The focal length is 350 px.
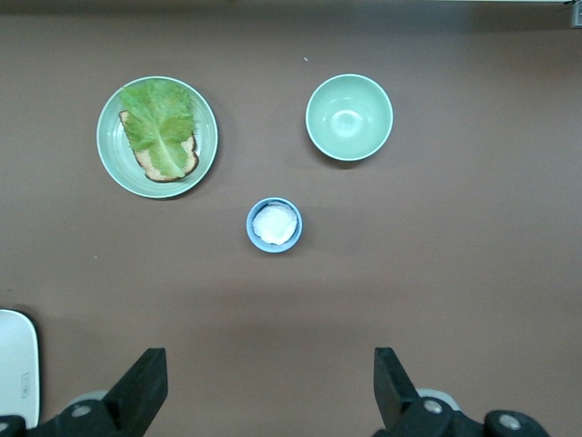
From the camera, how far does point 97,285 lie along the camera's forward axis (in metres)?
0.610

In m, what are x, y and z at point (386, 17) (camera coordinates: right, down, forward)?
(0.157, -0.348, 0.596)

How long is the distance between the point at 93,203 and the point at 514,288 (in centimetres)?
74.6

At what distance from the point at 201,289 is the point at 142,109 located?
313mm

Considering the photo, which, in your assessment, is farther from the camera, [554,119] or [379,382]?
[554,119]

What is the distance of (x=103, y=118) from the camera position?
1.896ft

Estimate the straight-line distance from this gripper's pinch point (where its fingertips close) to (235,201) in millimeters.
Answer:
462

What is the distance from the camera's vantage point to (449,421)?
0.097 m

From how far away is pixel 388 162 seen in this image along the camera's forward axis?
603 millimetres

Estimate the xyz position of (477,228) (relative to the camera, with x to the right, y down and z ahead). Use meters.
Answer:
(0.318, 0.010, 0.606)

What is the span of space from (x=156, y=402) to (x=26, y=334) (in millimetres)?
607

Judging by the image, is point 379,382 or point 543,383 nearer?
point 379,382

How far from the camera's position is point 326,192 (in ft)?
1.987

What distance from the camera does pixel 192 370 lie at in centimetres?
61.4

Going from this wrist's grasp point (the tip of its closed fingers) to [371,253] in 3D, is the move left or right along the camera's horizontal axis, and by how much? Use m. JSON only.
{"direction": "right", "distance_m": 0.144}

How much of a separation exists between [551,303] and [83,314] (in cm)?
81.9

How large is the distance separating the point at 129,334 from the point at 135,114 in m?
0.375

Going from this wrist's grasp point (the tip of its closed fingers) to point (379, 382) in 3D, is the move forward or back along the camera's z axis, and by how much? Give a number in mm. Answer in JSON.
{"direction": "back", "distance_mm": 24}

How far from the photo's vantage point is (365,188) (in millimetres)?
605

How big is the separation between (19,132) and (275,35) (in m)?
0.470

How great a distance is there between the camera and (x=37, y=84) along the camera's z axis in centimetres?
59.9

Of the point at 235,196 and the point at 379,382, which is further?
the point at 235,196

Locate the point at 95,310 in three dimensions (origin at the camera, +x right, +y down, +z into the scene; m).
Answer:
(-0.348, 0.155, 0.612)

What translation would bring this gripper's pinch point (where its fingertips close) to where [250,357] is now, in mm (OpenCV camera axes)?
(-65, 173, 449)

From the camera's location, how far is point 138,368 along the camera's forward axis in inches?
5.15
